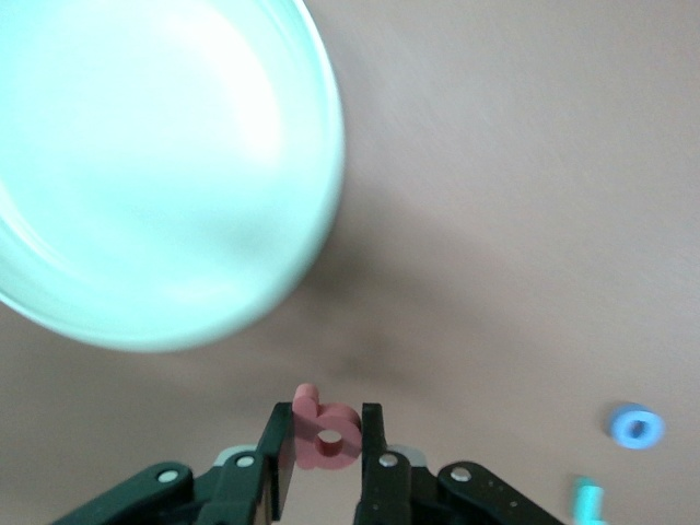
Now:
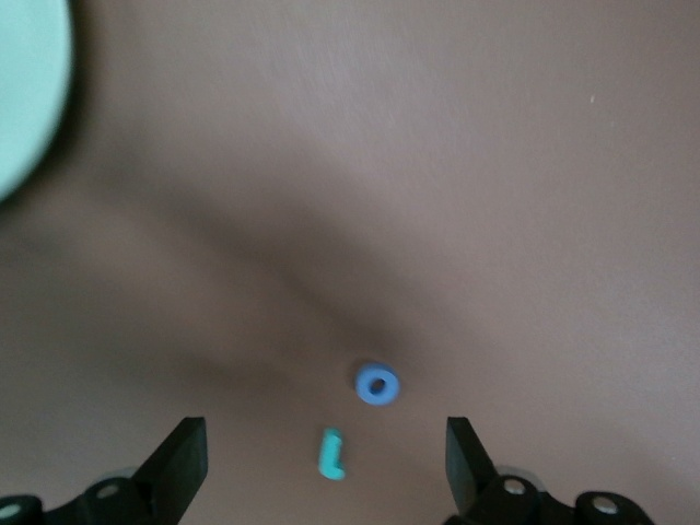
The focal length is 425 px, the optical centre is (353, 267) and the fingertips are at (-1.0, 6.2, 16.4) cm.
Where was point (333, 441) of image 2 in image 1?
[589, 492]
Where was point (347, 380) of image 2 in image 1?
[599, 424]
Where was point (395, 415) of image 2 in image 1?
[663, 457]
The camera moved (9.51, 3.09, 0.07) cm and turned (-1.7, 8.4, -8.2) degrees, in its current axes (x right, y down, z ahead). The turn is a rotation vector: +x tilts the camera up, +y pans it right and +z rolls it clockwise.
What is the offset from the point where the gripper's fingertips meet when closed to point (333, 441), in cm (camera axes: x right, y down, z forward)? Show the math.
In image 1: (589, 492)
Lens distortion: small
With the camera's turn undone = (589, 492) rotated by (1.7, -8.4, 8.2) degrees = (480, 488)
Shift in x = 480 - 333 = 147 px
Pixels from centre = 480 - 353 = 127 px
Depth = (focal length · move right - pixels from centre · move ahead) / shift = (425 · 9.51 - 127 · 0.07) / 147 = (4041.75 - 8.89) / 147 = 4032.86 / 147 = 27.4 cm
Right of the camera = (x - centre x) · depth / focal length = (333 - 353) · 27.4 / 425 = -1.3 cm
Down from the camera = (y - centre y) · depth / focal length = (441 - 267) · 27.4 / 425 = 11.2 cm
From the fingertips = (right, down, depth) - fingertips = (-1.3, 11.2, 27.4) - (-1.0, 6.2, 16.4) = (-0.3, 5.0, 11.0) cm
Between the fingers? no
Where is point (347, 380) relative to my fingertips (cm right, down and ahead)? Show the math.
In image 1: (599, 424)
Lens distortion: small
With the camera's turn undone = (599, 424) rotated by (1.7, -8.4, 8.2) degrees = (498, 427)
Shift in x = 498 - 347 = 151 px
Pixels from centre = 498 - 353 = 145 px
Depth = (focal length · move right - pixels from centre · move ahead) / shift = (425 · 9.51 - 145 · 0.07) / 151 = (4041.75 - 10.15) / 151 = 4031.6 / 151 = 26.7 cm
Right of the camera = (x - centre x) · depth / focal length = (347 - 353) · 26.7 / 425 = -0.4 cm
Down from the camera = (y - centre y) · depth / focal length = (380 - 267) · 26.7 / 425 = 7.1 cm
From the fingertips = (right, down, depth) - fingertips = (-0.4, 7.1, 26.7) - (-1.0, 6.2, 16.4) = (0.6, 0.9, 10.3) cm
Between the fingers? no
